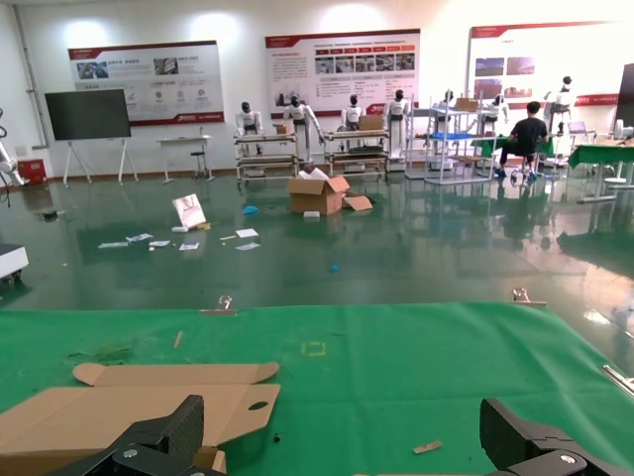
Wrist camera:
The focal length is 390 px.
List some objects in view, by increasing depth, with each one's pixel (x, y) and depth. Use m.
- open brown cardboard box: [55, 427]; 0.433 m
- open brown cardboard box: [324, 196]; 4.206 m
- white humanoid robot: [564, 101]; 6.230 m
- red and white poster: [523, 63]; 6.544 m
- white humanoid robot: [351, 116]; 6.572 m
- white humanoid robot: [395, 112]; 6.592 m
- red box: [34, 171]; 6.602 m
- black display screen: [102, 114]; 6.714 m
- white humanoid robot: [301, 115]; 6.756 m
- white humanoid robot: [248, 122]; 6.840 m
- red and white poster: [176, 82]; 6.842 m
- red and white poster: [324, 70]; 6.945 m
- black stool: [202, 172]; 7.281 m

